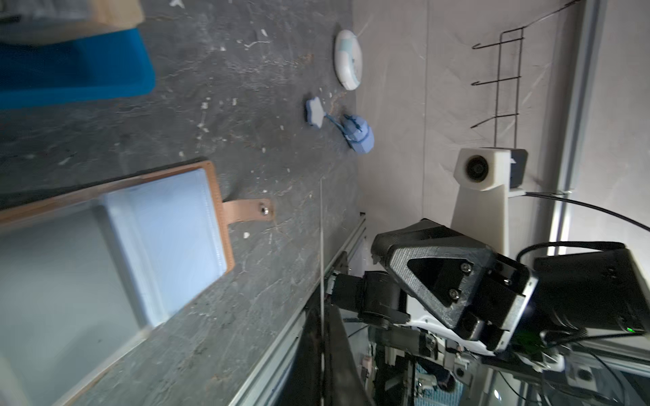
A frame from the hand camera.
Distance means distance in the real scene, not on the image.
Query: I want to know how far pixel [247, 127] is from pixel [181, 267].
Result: Somewhere around 0.146 m.
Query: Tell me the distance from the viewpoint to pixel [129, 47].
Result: Estimated at 0.120 m.
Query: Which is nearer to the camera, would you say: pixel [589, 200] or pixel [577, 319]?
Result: Pretty sure it's pixel [577, 319].
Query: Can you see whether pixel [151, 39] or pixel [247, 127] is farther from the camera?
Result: Pixel [247, 127] lies farther out.
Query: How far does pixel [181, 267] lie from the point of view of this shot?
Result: That's 0.183 m.
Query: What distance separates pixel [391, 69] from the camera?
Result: About 0.627 m from the camera.
